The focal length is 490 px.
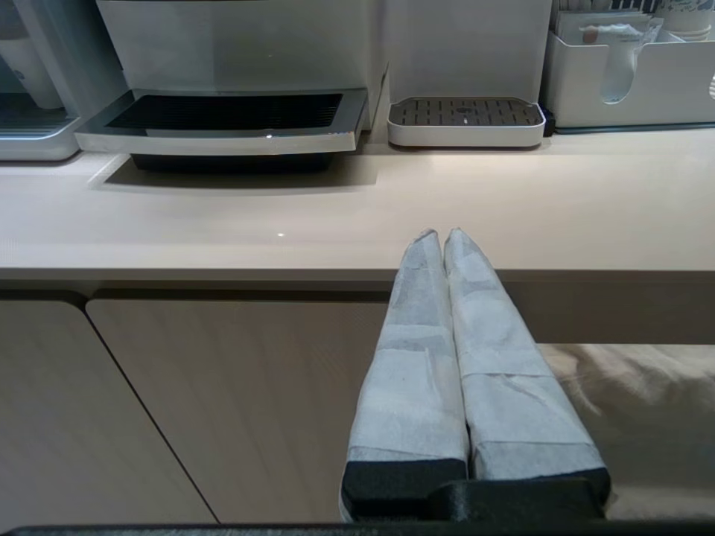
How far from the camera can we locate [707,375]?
67.2 cm

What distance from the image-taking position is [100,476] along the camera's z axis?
721 mm

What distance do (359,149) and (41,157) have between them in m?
0.380

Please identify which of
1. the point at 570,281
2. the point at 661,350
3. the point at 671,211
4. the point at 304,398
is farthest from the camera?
the point at 661,350

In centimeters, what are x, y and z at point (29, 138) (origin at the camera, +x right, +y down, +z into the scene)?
(-38.0, -15.0, 60.3)

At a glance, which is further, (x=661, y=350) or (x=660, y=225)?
(x=661, y=350)

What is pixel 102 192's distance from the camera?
559 millimetres

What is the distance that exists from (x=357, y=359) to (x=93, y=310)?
0.845 ft

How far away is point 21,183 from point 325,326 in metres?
0.401

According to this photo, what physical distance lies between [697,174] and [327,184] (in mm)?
407

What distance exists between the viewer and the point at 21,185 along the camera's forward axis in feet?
1.921

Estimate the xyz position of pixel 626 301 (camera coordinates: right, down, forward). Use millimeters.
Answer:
(242, 30, 416)

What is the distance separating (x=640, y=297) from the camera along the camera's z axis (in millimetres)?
412

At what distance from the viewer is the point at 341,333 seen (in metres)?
0.468

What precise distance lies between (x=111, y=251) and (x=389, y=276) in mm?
260

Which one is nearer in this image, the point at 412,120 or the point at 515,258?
the point at 515,258

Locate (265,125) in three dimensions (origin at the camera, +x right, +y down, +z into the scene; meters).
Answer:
(-0.097, -0.152, 0.533)

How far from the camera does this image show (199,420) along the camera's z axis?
59.8 cm

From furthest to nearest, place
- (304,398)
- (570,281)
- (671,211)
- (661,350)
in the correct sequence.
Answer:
1. (661,350)
2. (304,398)
3. (671,211)
4. (570,281)

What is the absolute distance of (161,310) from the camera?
475 millimetres

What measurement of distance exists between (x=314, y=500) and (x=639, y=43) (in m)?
0.743

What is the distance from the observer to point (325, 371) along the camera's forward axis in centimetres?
50.9
